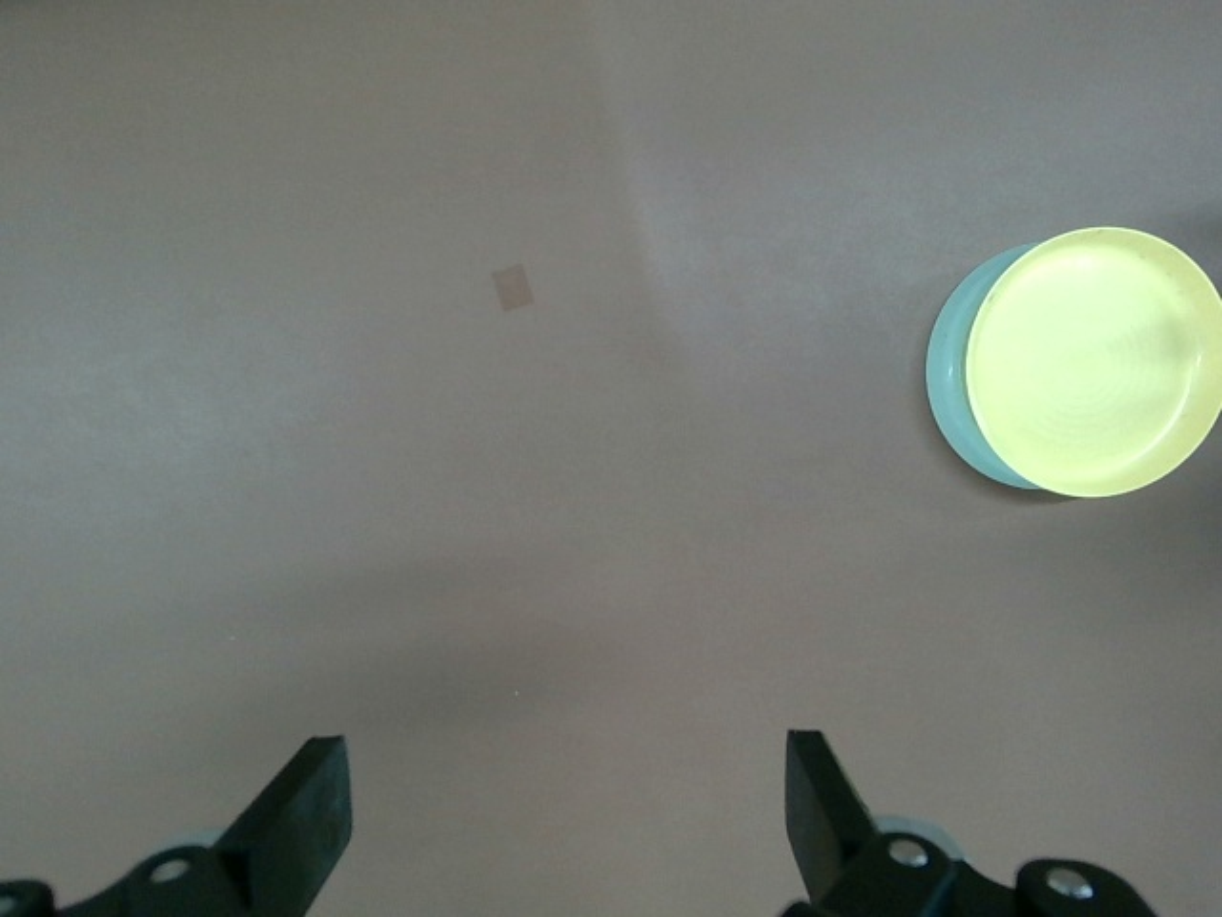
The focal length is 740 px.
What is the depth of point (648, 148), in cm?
52.8
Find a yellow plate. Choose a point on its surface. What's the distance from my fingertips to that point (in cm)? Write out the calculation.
Where the fingertips would meet: at (570, 746), depth: about 16.4 cm
Yellow plate: at (1093, 360), depth: about 52.1 cm
Ahead = object depth - fingertip depth = 52.1 - 16.4 = 35.7 cm
Right of the fingertips: about 34.9 cm
Down from the fingertips: about -13.8 cm
Straight-line distance = sqrt(ahead^2 + right^2 + down^2) = sqrt(35.7^2 + 34.9^2 + (-13.8)^2) = 51.8 cm
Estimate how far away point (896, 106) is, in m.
0.523
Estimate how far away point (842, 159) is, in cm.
52.7
